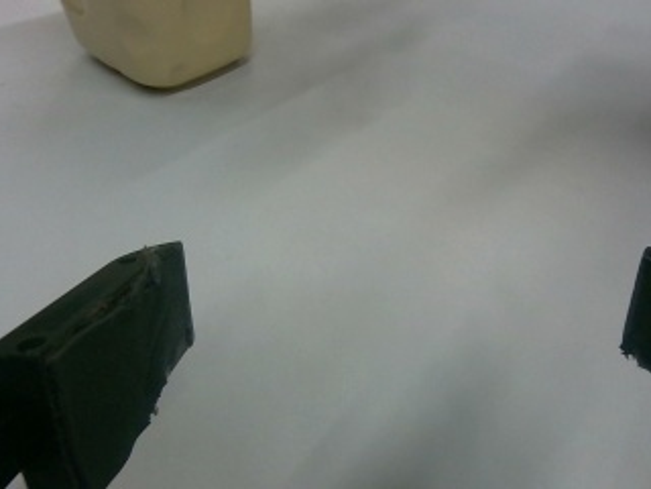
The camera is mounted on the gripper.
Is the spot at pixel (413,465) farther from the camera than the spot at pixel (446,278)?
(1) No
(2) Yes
(1)
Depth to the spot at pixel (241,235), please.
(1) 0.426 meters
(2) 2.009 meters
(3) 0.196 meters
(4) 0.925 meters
(3)
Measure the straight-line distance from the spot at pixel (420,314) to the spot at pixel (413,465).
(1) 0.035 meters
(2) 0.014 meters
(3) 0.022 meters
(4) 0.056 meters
(4)
